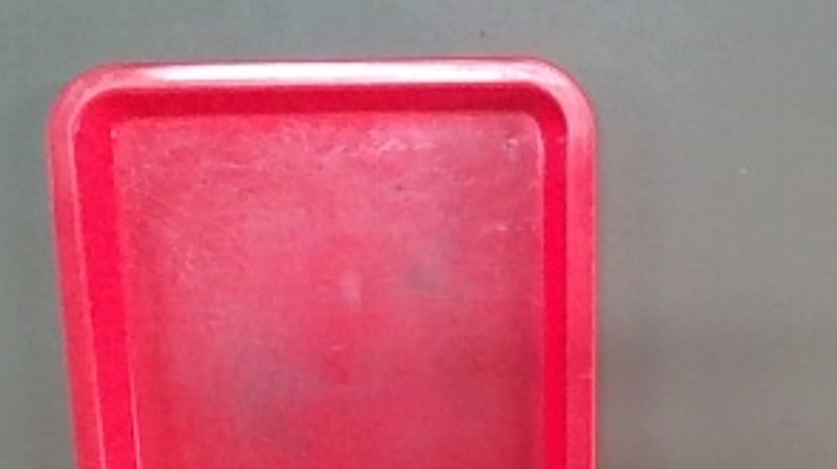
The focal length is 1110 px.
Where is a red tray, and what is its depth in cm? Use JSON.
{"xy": [328, 302], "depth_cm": 57.6}
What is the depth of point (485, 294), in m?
0.577
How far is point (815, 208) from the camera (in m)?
0.572
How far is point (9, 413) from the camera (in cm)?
58.6
